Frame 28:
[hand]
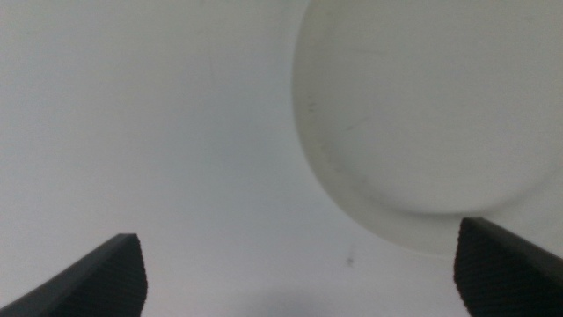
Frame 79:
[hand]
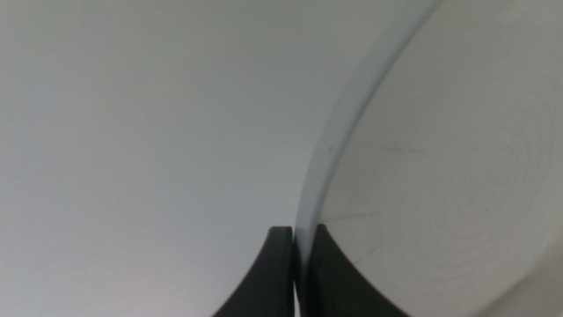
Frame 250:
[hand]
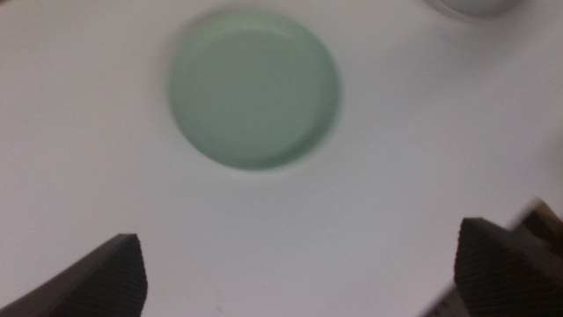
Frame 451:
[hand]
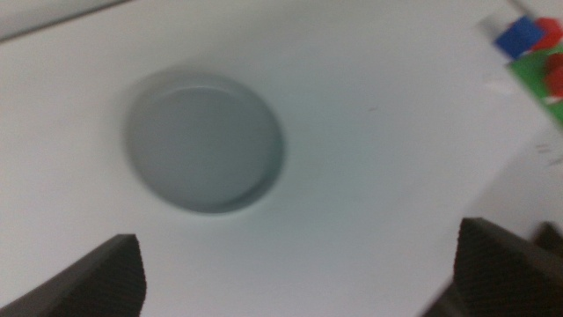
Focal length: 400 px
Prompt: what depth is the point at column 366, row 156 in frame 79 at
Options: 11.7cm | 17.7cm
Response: 11.7cm

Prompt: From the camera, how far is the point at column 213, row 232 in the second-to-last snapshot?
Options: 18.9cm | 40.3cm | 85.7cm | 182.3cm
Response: 40.3cm

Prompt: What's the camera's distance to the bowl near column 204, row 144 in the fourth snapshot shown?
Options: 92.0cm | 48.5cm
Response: 48.5cm

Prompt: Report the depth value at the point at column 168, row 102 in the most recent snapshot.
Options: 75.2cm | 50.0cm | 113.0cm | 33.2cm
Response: 50.0cm

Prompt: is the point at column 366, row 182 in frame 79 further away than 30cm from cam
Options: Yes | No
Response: No

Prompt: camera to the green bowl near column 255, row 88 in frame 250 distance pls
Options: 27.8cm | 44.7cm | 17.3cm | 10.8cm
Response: 44.7cm

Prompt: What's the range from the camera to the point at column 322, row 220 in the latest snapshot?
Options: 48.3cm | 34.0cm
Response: 48.3cm

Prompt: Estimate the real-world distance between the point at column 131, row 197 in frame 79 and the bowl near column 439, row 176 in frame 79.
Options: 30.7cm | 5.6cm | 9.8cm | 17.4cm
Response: 17.4cm

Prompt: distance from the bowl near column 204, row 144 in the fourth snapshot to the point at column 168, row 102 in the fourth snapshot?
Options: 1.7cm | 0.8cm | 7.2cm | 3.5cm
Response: 7.2cm

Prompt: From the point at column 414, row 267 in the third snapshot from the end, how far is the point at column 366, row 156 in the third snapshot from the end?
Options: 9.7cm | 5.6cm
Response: 5.6cm

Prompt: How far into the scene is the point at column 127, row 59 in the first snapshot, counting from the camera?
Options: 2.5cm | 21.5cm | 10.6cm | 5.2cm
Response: 21.5cm

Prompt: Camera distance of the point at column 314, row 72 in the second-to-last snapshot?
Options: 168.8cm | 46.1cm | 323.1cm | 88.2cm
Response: 46.1cm

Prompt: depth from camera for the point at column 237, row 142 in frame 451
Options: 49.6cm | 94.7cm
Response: 49.6cm

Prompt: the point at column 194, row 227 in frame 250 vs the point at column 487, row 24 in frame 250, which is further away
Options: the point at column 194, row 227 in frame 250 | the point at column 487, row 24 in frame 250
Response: the point at column 487, row 24 in frame 250

